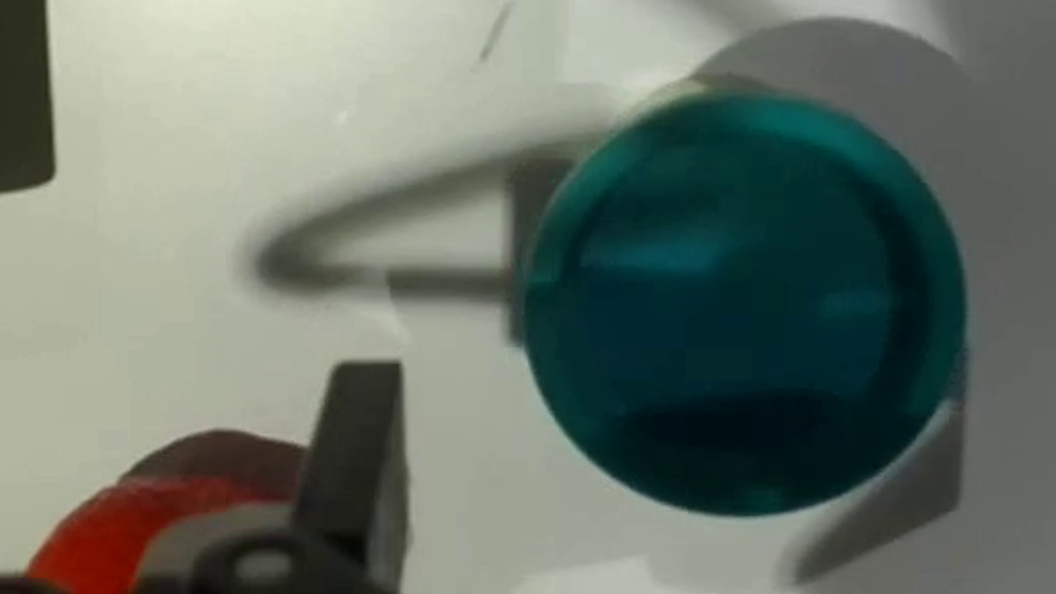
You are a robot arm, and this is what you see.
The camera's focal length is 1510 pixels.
To grasp the teal lid, the gripper must open about 51 millimeters.
Along the camera's viewing axis, the teal lid is 176 millimeters out.
